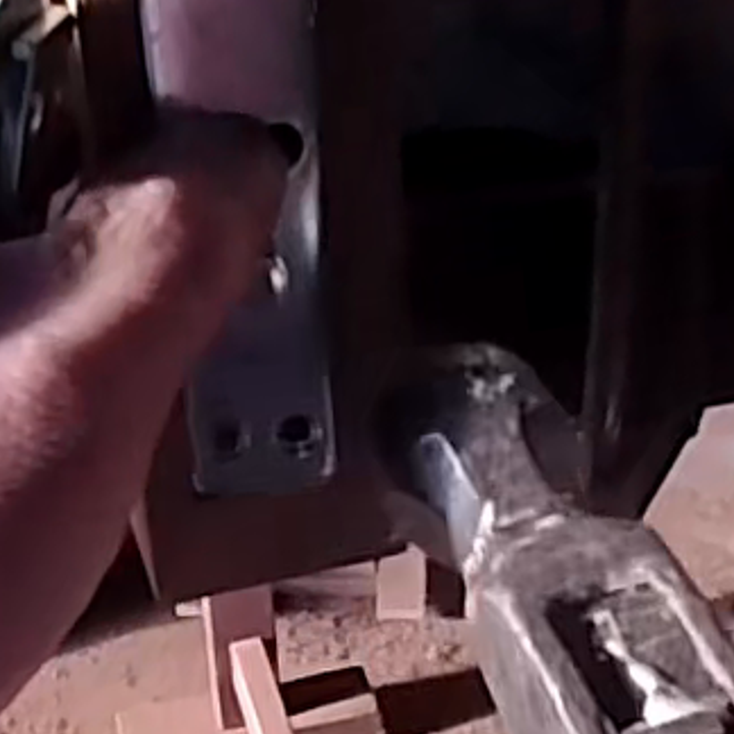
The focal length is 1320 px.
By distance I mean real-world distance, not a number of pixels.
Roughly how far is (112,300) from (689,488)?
62.67 inches

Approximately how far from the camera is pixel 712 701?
0.147 metres

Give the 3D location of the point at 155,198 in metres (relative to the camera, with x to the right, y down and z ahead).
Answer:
(-0.029, -0.023, 0.178)

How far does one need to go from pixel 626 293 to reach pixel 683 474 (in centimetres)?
133.7

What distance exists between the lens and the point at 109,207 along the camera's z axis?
17.5 cm

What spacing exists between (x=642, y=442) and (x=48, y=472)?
12.72 inches

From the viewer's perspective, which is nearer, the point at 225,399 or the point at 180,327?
the point at 180,327

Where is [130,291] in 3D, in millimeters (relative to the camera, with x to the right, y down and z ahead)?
(-31, -10, 170)

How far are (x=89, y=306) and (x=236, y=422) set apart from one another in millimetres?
62

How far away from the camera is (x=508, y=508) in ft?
0.582

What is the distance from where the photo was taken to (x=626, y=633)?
0.156 meters

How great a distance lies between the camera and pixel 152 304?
0.171m

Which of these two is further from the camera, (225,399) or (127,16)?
(225,399)

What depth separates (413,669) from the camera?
1381 mm

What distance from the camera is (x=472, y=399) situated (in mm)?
188

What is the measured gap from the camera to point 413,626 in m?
1.401

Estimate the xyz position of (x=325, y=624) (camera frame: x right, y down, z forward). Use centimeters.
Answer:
(-4.6, 27.7, 142.7)

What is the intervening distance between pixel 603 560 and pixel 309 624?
1.306m

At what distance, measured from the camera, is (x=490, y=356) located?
0.195 m
